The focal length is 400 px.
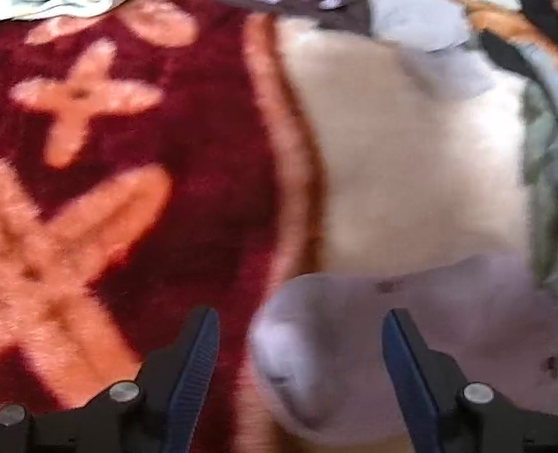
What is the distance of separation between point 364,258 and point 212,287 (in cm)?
8.4

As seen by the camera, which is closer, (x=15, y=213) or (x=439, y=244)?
(x=15, y=213)

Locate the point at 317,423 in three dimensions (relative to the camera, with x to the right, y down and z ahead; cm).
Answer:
(1.6, 8.7, 15.9)

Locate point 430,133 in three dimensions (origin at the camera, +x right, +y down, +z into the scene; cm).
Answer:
(10.5, -6.5, 25.7)

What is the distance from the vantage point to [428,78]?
0.837 ft

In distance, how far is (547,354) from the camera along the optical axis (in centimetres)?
19.1

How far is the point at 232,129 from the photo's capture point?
0.232 m

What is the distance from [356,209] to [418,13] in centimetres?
20.8

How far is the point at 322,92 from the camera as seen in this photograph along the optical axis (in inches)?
10.08

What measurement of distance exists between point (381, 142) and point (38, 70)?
242 millimetres

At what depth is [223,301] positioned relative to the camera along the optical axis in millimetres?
190

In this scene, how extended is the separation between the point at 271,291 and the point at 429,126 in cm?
16.3

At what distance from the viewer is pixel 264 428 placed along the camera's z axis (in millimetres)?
165

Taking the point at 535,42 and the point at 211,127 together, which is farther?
the point at 535,42

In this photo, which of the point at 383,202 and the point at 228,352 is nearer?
the point at 228,352

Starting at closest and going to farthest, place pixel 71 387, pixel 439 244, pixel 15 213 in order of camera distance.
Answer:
pixel 71 387
pixel 15 213
pixel 439 244

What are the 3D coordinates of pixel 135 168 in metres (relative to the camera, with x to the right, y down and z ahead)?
(-0.080, -0.032, 0.210)

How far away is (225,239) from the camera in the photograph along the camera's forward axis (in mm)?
204

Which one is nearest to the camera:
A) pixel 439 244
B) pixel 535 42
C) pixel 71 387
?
pixel 71 387

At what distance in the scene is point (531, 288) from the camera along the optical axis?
0.207 meters

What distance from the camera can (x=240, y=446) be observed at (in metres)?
0.158

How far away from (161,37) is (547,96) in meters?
0.352

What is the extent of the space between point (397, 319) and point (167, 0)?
0.310m
